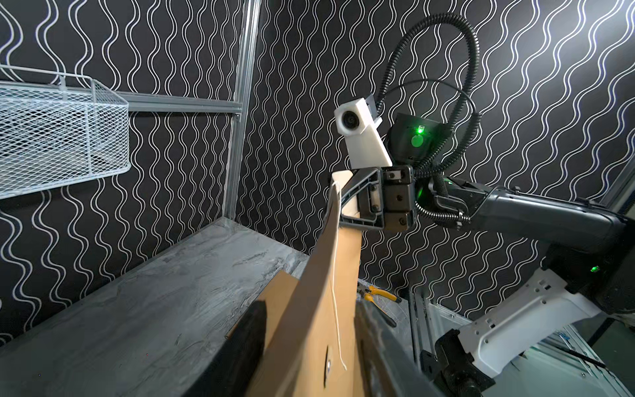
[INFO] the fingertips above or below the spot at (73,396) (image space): Above.
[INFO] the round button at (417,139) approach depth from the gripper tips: 199 mm.
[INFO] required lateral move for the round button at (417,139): Right.
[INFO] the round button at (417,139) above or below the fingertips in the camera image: Above.
